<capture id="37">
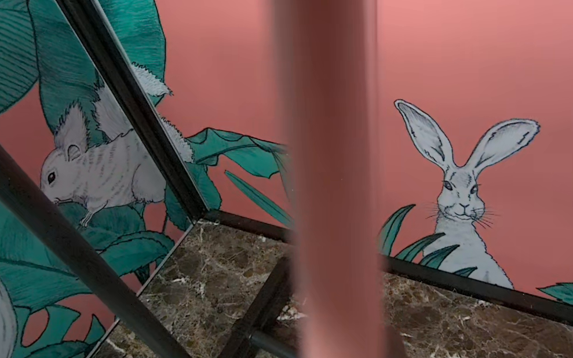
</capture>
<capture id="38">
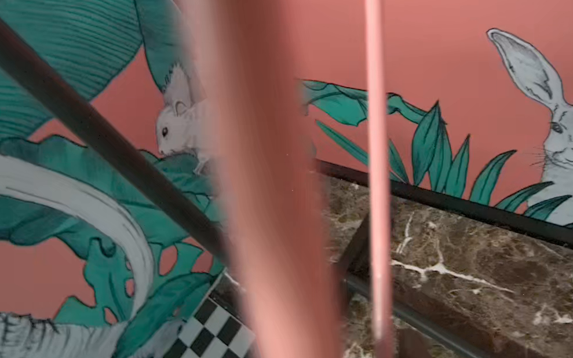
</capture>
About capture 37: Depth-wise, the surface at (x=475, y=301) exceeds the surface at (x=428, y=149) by 7.2 cm.
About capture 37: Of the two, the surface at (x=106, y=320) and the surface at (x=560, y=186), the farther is the surface at (x=106, y=320).
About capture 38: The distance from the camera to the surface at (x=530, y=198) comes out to 50.7 cm.
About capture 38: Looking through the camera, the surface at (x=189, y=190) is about 72.2 cm away.
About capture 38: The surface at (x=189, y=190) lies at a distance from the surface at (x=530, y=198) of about 54.8 cm.
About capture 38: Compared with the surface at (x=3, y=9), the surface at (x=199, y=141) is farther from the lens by 21.8 cm.
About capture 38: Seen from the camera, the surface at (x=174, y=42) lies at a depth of 64.0 cm.
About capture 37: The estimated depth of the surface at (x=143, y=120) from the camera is 72.2 cm.
